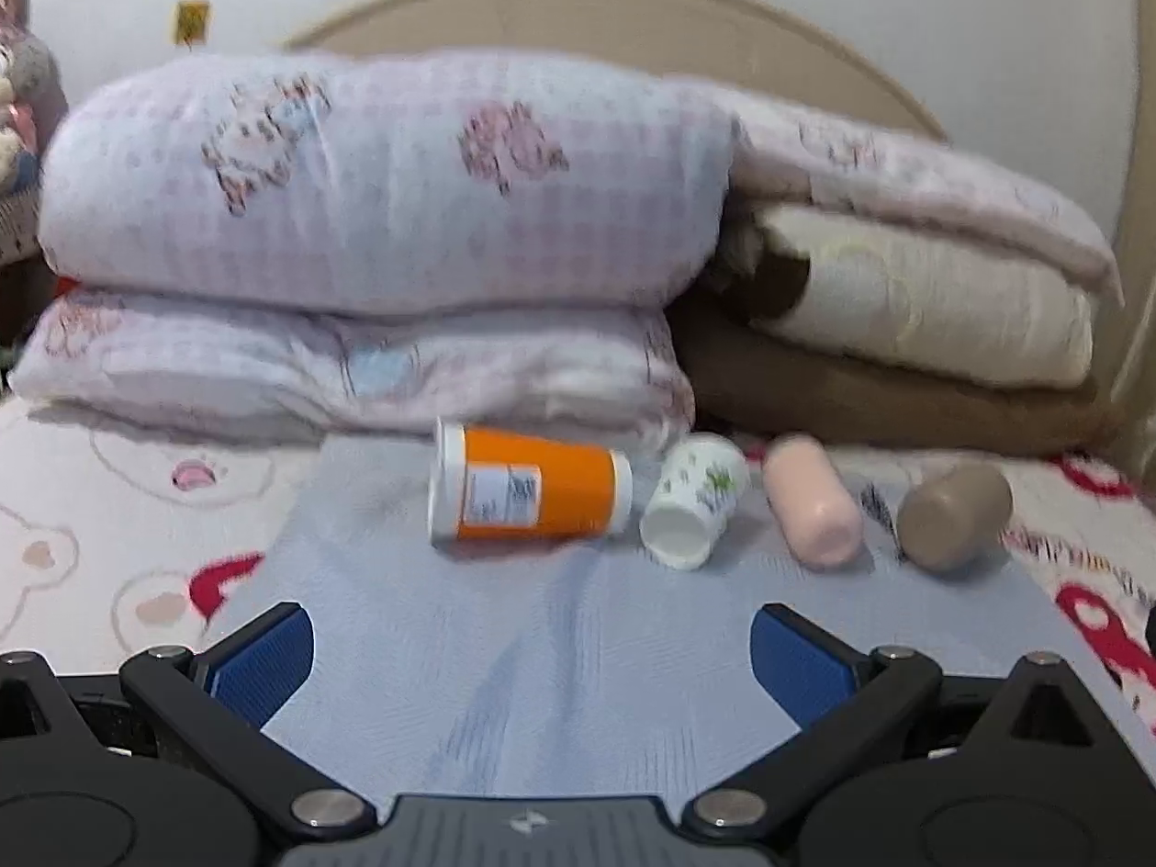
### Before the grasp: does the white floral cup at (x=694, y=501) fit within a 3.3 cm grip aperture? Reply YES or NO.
NO

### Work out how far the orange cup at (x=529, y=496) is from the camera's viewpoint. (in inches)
17.9 in

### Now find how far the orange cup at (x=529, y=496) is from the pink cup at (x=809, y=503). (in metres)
0.208 m

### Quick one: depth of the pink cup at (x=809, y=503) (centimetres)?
47.6 cm

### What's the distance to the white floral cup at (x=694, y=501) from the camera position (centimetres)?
45.9 cm

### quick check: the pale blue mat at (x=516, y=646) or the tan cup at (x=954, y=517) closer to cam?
the pale blue mat

